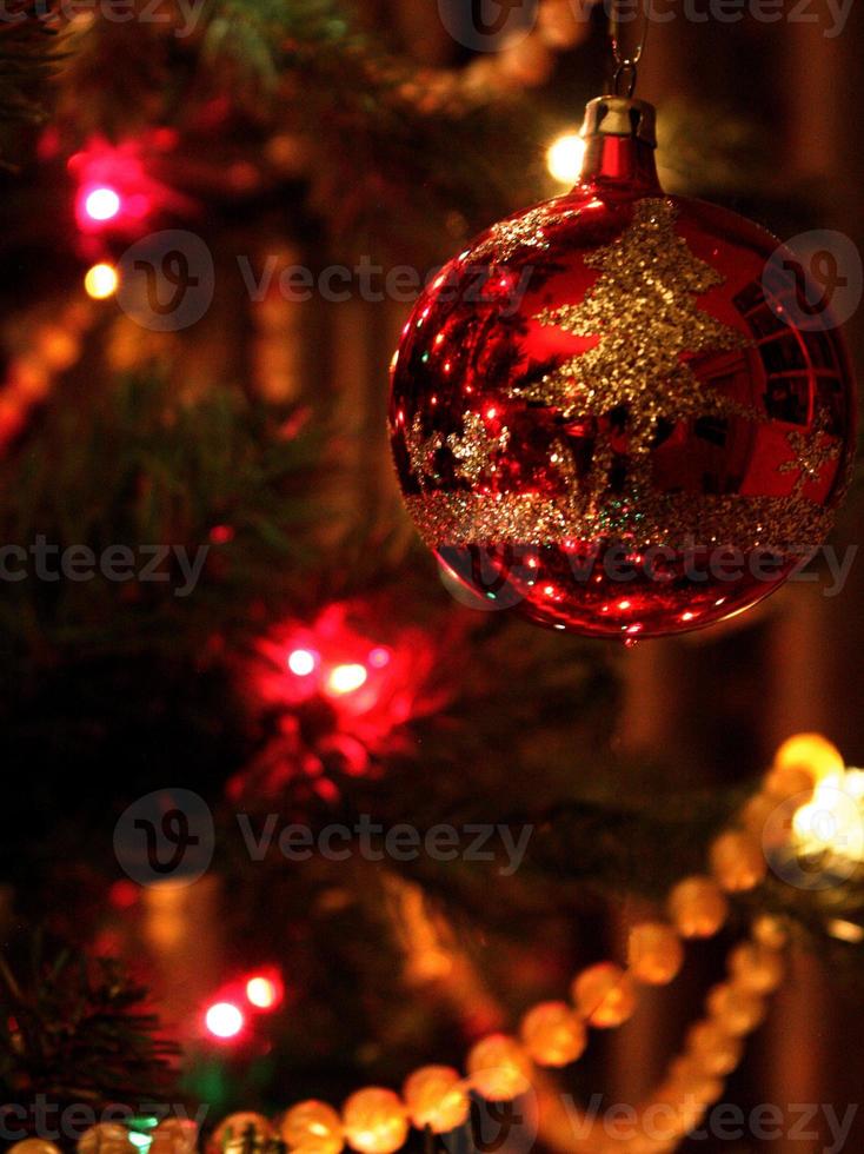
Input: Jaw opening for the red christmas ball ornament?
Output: 6.4 cm
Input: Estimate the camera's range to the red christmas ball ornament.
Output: 21.2 cm
